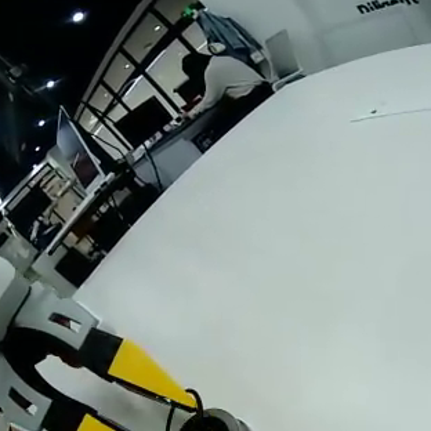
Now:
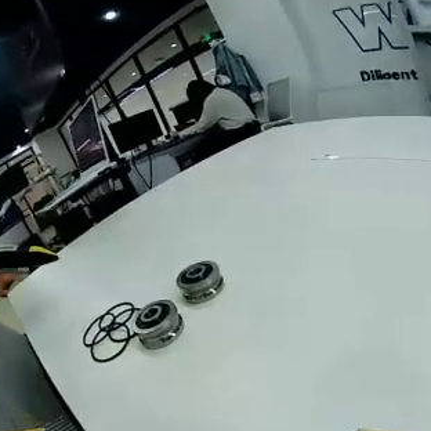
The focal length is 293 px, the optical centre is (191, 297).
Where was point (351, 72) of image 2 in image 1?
[348, 8]
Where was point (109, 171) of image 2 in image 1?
[108, 185]
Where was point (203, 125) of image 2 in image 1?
[211, 99]
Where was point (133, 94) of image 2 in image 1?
[133, 86]
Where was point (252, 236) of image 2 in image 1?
[294, 307]
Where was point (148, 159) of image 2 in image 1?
[163, 149]
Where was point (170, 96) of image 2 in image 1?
[170, 77]
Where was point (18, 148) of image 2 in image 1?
[35, 167]
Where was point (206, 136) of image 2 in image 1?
[218, 109]
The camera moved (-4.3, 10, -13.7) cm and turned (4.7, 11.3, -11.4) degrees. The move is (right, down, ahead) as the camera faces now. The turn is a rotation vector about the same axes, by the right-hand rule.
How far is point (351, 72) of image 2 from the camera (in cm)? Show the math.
In image 1: (348, 8)
Lens distortion: too large to triangulate
Depth by eye: about 152.0 cm
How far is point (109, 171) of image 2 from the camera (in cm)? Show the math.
In image 1: (108, 185)
Lens distortion: too large to triangulate
Depth by eye: about 81.8 cm
